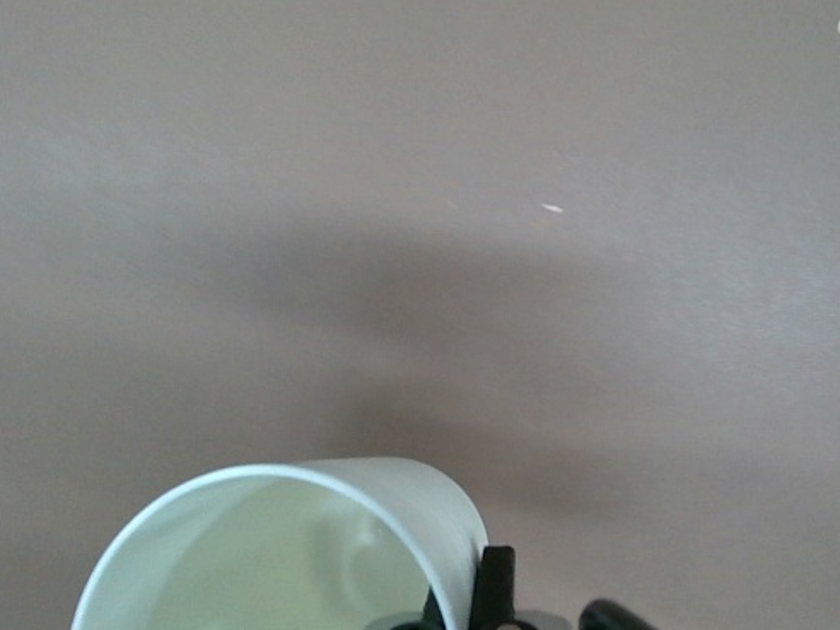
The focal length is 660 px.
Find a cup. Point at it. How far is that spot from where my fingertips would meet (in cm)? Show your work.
Where the fingertips would meet: at (474, 581), depth ≈ 16.4 cm
Cup: at (246, 559), depth ≈ 16.5 cm
Ahead = object depth − fingertip depth = 16.5 − 16.4 = 0.1 cm
Right of the fingertips ≈ -5.7 cm
Down from the fingertips ≈ -0.5 cm
Straight-line distance = √(ahead² + right² + down²) = √(0.1² + (-5.7)² + (-0.5)²) = 5.7 cm
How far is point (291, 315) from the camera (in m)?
0.268
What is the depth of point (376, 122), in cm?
25.8
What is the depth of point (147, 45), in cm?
26.4
